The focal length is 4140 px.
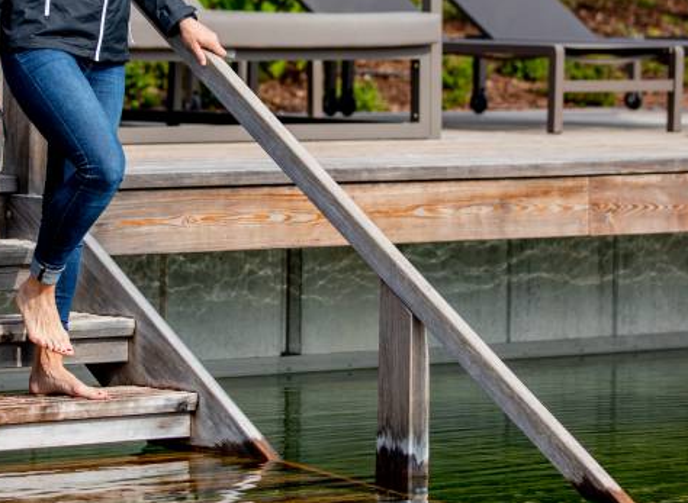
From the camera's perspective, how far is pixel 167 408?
1131 centimetres

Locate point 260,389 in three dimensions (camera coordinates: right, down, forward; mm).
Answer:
(-279, 461, 13857)

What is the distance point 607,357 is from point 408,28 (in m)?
1.53

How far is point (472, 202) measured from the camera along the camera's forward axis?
45.1ft

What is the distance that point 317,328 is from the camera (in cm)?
1449

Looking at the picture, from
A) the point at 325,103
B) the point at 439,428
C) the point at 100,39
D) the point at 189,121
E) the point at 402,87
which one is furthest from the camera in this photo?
the point at 402,87

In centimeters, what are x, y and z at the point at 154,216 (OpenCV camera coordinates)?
(-58, -11, 1267)

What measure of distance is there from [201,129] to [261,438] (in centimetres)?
467

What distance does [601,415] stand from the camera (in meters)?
13.2

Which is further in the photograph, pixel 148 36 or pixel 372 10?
pixel 372 10

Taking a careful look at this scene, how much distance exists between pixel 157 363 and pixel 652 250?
442 centimetres

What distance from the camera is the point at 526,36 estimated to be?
19.1 meters

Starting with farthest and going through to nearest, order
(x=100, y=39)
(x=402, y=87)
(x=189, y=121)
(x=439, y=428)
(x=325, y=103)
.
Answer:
(x=402, y=87) > (x=325, y=103) > (x=189, y=121) > (x=439, y=428) > (x=100, y=39)

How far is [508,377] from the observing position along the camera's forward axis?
33.8 feet

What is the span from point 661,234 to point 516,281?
73 centimetres

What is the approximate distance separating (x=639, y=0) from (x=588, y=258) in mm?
15969

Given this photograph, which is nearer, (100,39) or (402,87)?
(100,39)

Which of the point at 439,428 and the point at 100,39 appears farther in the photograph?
the point at 439,428

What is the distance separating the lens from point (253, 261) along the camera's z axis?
46.6ft

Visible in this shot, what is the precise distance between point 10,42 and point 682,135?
7.81m

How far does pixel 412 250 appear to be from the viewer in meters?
14.8

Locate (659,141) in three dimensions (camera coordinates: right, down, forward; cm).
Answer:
(128, -45, 1680)

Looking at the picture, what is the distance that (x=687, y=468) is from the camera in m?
11.7
